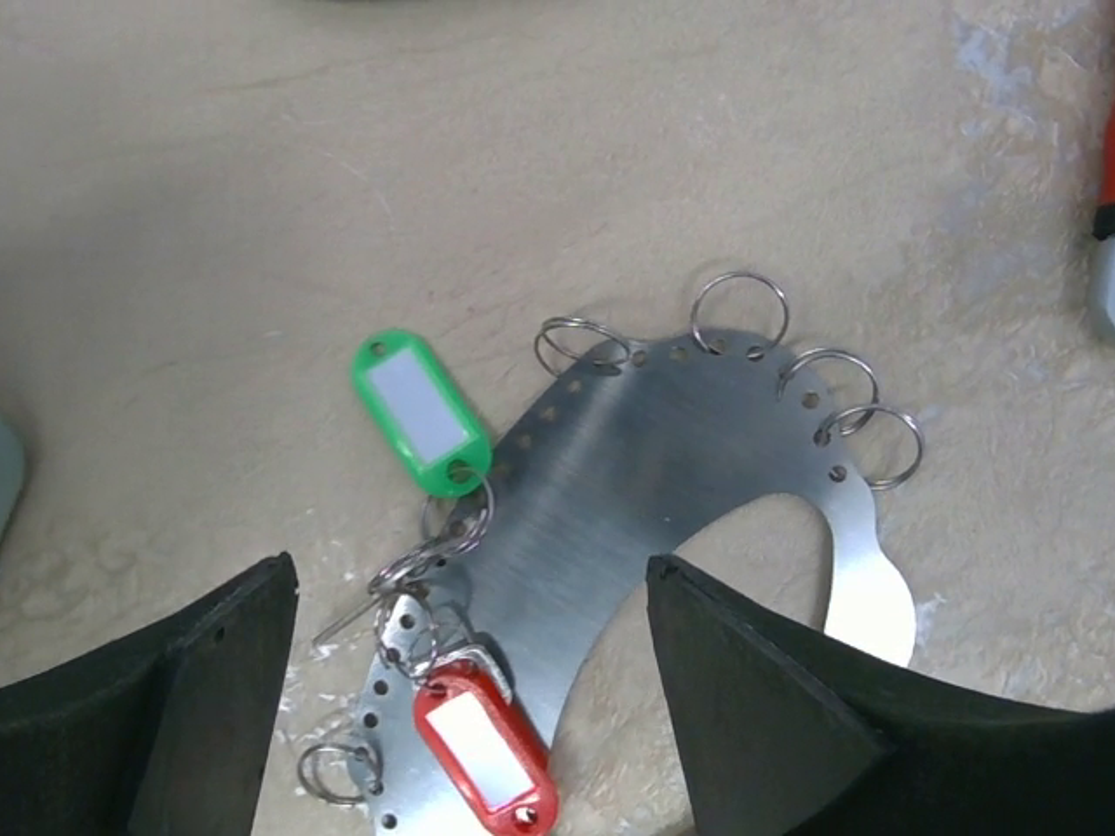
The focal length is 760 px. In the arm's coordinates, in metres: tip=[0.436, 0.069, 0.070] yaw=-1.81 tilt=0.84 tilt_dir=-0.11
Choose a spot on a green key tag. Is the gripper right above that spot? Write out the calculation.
Green key tag: pixel (438, 439)
Spot straight below the gripper: (500, 532)
Gap right in the picture ≈ -0.016 m
Gap up in the picture ≈ 0.024 m
Picture right, in the arm's axes = (cos(yaw), sin(yaw)) = (cos(-1.81), sin(-1.81)) = (-0.237, -0.972)
Picture up, in the arm's axes = (-sin(yaw), cos(yaw)) = (0.972, -0.237)
Move = gap right * picture right + gap up * picture up = -0.016 * (-0.237, -0.972) + 0.024 * (0.972, -0.237) = (0.027, 0.010) m
New position = tip + move = (0.436, 0.069) + (0.027, 0.010) = (0.463, 0.079) m
Distance to move = sqrt(0.027^2 + 0.010^2) = 0.029 m
Lined up (within 0.02 m)? 0.029 >= 0.02, so no
